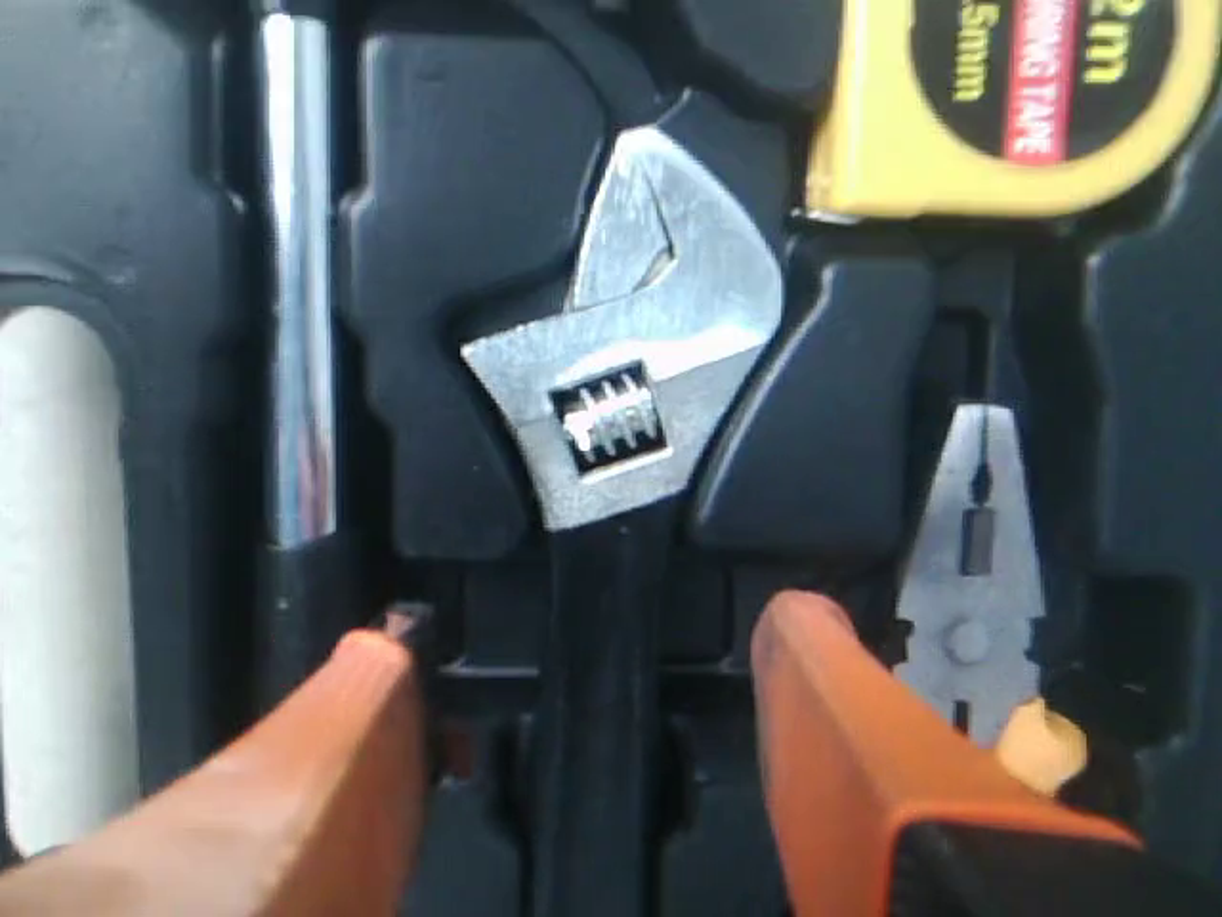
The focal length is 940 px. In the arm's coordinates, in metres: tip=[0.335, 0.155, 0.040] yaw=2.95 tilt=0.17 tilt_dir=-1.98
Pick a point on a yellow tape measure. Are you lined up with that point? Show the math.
Yellow tape measure: pixel (1014, 96)
Where the gripper would land: (595, 585)
Gap right in the image ≈ 0.058 m
Gap up in the image ≈ 0.074 m
Image right, in the arm's axes = (cos(yaw), sin(yaw)) = (cos(2.95), sin(2.95)) = (-0.982, 0.190)
Image up, in the arm's axes = (-sin(yaw), cos(yaw)) = (-0.190, -0.982)
Move = gap right · image right + gap up · image up = 0.058 · (-0.982, 0.190) + 0.074 · (-0.190, -0.982) = (-0.071, -0.062) m
Target = tip + move = (0.335, 0.155) + (-0.071, -0.062) = (0.264, 0.093) m
Distance to move = √((-0.071)² + (-0.062)²) = 0.094 m
Lined up (within 0.02 m)? 0.094 ≥ 0.02, so no
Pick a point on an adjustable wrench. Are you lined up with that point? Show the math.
Adjustable wrench: pixel (619, 402)
Where the gripper would land: (595, 585)
Gap right in the image ≈ 0.003 m
Gap up in the image ≈ 0.030 m
Image right, in the arm's axes = (cos(yaw), sin(yaw)) = (cos(2.95), sin(2.95)) = (-0.982, 0.190)
Image up, in the arm's axes = (-sin(yaw), cos(yaw)) = (-0.190, -0.982)
Move = gap right · image right + gap up · image up = 0.003 · (-0.982, 0.190) + 0.030 · (-0.190, -0.982) = (-0.009, -0.029) m
Target = tip + move = (0.335, 0.155) + (-0.009, -0.029) = (0.326, 0.126) m
Distance to move = √((-0.009)² + (-0.029)²) = 0.030 m
Lined up (within 0.02 m)? 0.030 ≥ 0.02, so no
